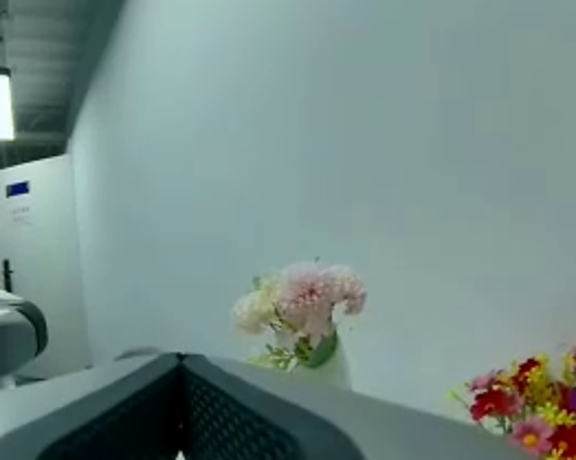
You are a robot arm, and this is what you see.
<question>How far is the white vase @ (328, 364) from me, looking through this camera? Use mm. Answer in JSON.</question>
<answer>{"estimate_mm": 369}</answer>
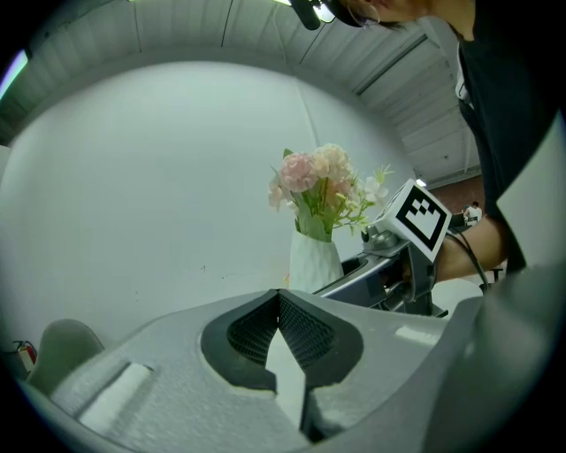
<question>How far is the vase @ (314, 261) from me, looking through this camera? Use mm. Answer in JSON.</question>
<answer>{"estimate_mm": 142}</answer>
